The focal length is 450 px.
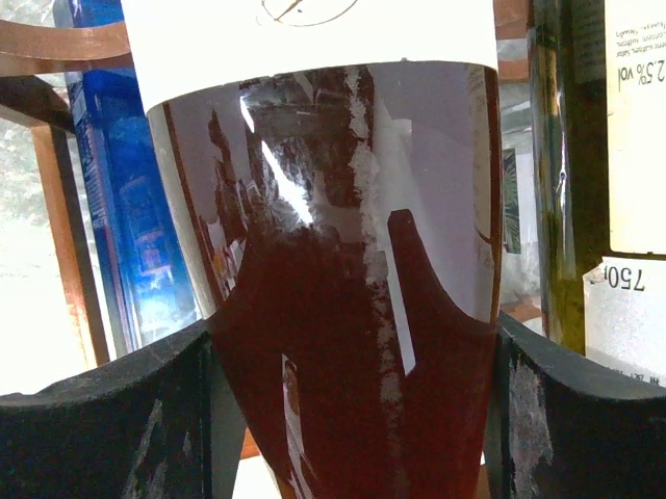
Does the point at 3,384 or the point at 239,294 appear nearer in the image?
the point at 239,294

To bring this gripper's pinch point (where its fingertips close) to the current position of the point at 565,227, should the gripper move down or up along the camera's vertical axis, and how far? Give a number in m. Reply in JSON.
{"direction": "up", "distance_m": 0.024}

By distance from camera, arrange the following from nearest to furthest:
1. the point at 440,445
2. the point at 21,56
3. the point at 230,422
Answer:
the point at 440,445, the point at 230,422, the point at 21,56

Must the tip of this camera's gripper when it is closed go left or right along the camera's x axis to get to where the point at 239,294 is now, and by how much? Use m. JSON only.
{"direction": "left", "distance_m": 0.028}

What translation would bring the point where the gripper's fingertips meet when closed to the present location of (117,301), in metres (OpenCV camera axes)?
(-0.145, 0.015, 0.148)

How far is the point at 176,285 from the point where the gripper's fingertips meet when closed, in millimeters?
180

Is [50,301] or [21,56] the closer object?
[21,56]

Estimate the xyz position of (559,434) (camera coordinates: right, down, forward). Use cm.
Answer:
(3.6, 2.9, 6.8)

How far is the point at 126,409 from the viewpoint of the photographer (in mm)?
73

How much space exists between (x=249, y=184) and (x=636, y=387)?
70mm

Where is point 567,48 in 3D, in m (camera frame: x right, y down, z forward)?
(0.058, -0.050, 0.106)

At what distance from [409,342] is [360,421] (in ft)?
0.061

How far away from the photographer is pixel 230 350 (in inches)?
3.80

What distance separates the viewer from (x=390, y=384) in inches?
3.37

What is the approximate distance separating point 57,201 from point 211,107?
28.8 cm

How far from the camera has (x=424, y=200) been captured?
0.078 m

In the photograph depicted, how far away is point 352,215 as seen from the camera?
76 millimetres

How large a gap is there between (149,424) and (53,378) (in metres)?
0.343

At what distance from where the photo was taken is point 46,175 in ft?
1.032

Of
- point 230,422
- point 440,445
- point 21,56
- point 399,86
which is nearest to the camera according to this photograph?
point 399,86

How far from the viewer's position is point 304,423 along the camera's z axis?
9.1cm

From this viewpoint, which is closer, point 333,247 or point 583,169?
point 333,247

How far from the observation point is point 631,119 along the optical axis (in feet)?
0.305

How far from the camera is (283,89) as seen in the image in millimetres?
72

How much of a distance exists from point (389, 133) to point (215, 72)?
0.030 metres

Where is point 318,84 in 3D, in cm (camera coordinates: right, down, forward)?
(-0.2, -2.6, 7.1)
